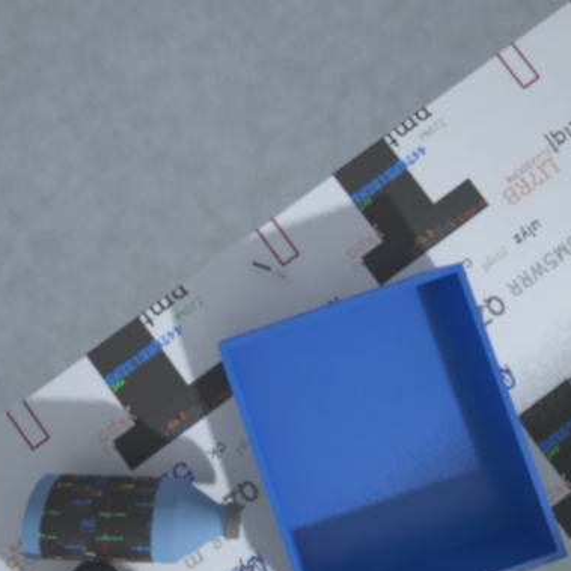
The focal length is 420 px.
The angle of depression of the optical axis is 84°.
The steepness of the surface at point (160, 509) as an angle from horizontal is 37°.
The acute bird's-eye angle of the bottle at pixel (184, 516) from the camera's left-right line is 1°.
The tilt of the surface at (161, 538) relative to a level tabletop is 0°.
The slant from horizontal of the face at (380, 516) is 0°.
